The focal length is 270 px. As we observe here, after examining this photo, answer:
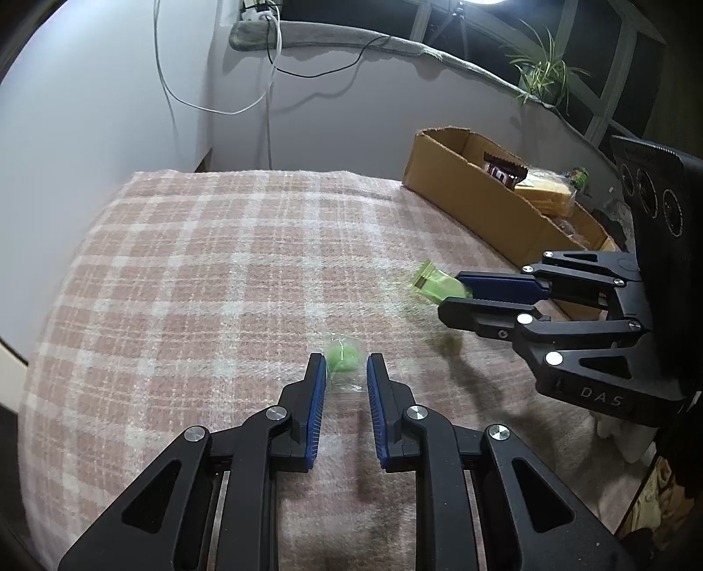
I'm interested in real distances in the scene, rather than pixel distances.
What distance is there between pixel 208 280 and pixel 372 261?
11.2 cm

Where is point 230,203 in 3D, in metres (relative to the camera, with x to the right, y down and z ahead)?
(-0.097, -0.074, 0.203)

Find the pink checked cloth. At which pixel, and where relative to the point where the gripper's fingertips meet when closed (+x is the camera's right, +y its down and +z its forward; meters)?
(219, 263), offset (-0.084, -0.054, 0.033)

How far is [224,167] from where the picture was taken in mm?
605

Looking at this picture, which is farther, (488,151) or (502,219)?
(488,151)

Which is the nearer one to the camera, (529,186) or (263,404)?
(263,404)

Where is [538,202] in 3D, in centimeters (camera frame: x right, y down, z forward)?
(21.3, -10.0, 23.2)

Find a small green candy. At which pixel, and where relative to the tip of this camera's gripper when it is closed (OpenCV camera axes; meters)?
(343, 357), offset (-0.001, -0.002, 0.003)

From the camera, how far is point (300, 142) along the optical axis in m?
0.589

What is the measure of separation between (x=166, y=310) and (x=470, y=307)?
17.1 cm

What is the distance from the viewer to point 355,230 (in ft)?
0.680

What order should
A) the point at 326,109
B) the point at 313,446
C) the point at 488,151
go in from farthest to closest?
the point at 326,109 → the point at 488,151 → the point at 313,446

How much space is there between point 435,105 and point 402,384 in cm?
70.0

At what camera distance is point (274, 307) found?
0.502 feet

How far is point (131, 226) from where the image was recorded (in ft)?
0.550

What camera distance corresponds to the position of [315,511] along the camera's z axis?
0.290 ft

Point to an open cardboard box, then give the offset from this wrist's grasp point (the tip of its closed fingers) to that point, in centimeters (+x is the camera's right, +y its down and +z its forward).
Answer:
(462, 197), offset (11.1, -12.5, 10.0)

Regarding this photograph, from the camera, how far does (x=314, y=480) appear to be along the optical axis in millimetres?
98

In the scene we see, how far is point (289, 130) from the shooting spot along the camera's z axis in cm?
56.1

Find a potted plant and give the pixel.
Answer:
[542,73]

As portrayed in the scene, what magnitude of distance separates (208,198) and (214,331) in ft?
0.435
